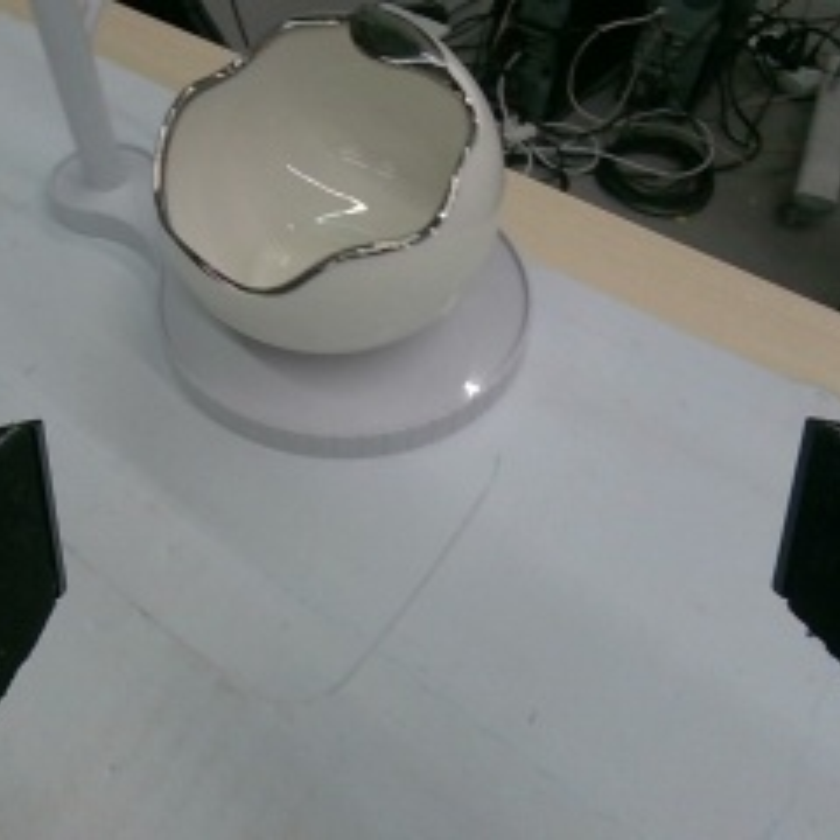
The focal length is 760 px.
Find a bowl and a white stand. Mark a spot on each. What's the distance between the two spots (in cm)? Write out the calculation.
Bowl: pixel (327, 148), depth ≈ 33.4 cm
White stand: pixel (103, 180), depth ≈ 38.2 cm
Difference across the image ≈ 11.3 cm
Depth difference = 38.2 − 33.4 = 4.8 cm
Total distance = √(difference across the image² + depth difference²) = √(11.3² + 4.8²) = 12.3 cm
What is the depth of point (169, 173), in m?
0.30
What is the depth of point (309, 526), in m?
0.29
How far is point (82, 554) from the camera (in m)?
0.28
